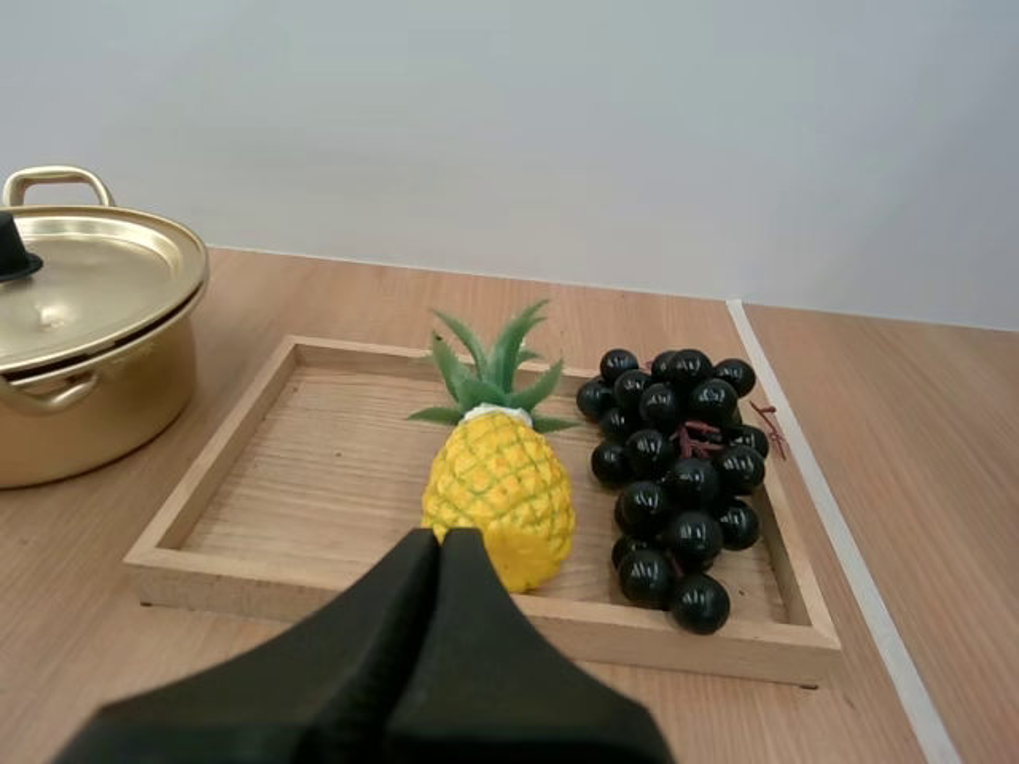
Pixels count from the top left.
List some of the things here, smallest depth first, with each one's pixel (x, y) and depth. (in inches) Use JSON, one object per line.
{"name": "yellow toy pineapple", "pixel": [497, 473], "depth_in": 8.5}
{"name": "gold metal pot", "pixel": [97, 303], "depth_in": 10.8}
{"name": "black grape bunch", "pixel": [677, 449], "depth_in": 11.2}
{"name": "wooden tray", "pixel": [319, 468], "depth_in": 11.4}

